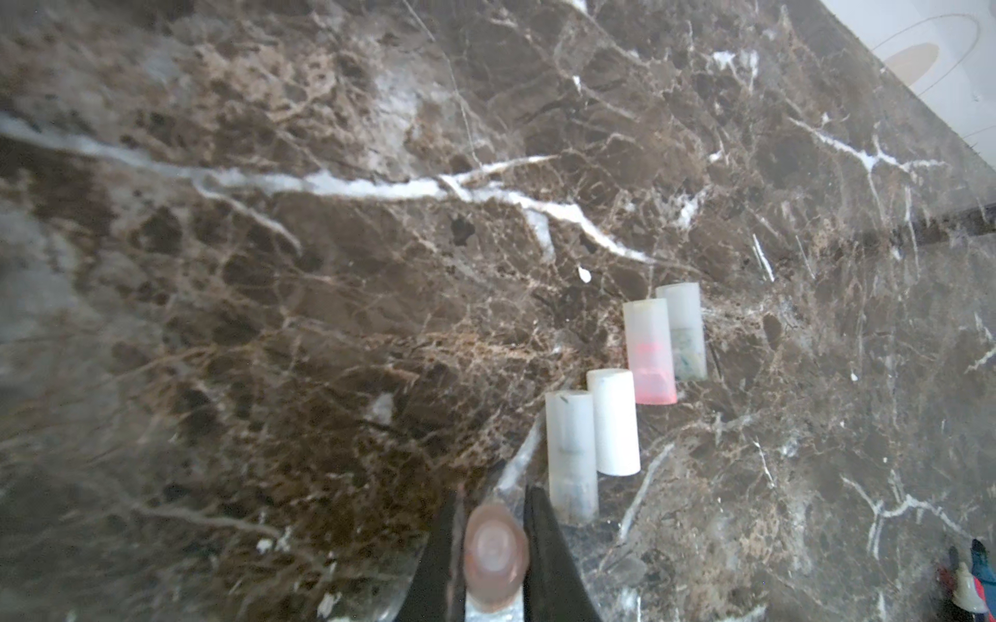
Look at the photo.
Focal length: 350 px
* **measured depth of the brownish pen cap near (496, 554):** 8 centimetres
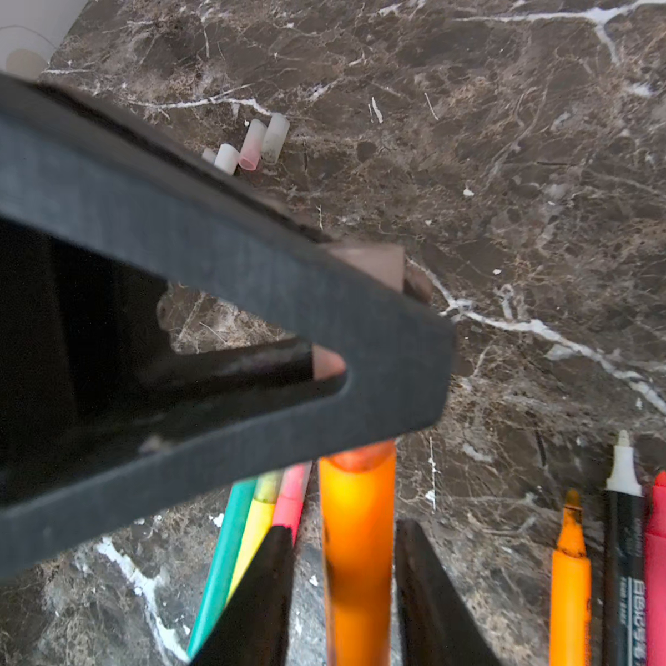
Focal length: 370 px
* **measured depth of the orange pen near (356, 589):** 8 centimetres
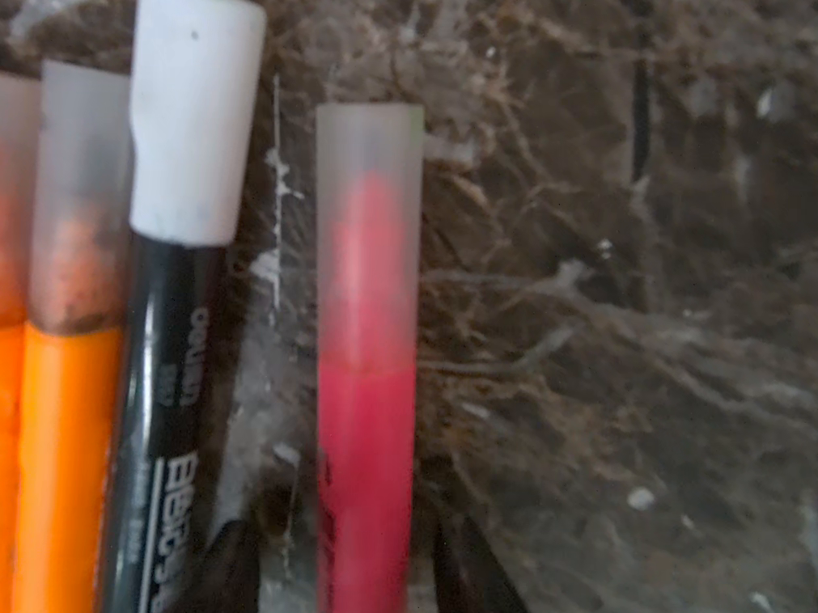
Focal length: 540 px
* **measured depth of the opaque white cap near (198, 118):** 7 centimetres
